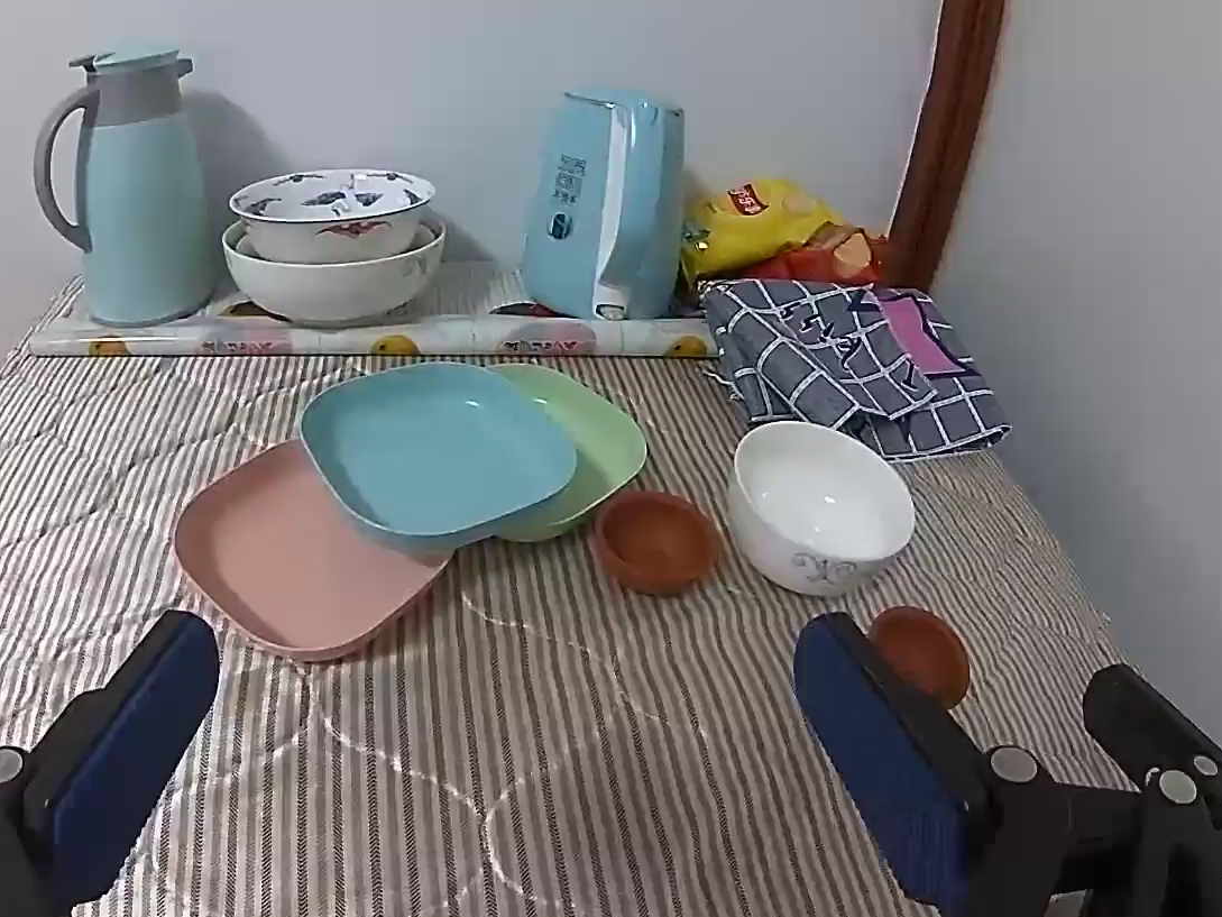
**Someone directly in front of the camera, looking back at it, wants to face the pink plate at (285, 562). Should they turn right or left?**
right

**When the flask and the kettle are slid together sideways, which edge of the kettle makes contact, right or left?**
left

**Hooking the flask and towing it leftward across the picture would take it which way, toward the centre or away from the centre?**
away from the centre

